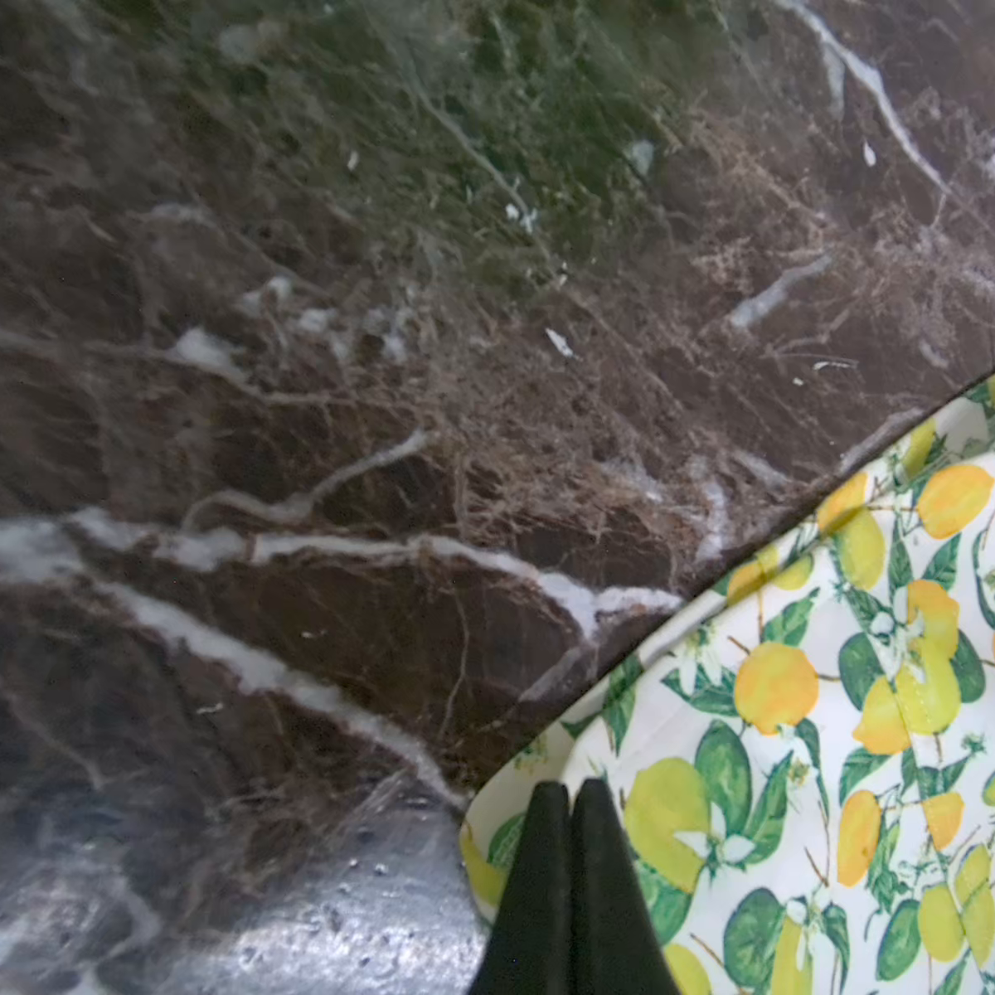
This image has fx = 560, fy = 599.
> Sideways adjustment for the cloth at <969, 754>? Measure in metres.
0.118 metres right.
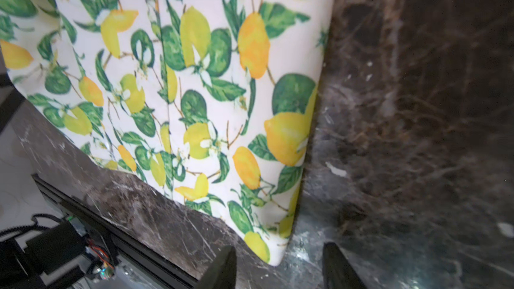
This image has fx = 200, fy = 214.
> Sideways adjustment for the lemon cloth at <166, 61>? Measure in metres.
0.066 metres left.
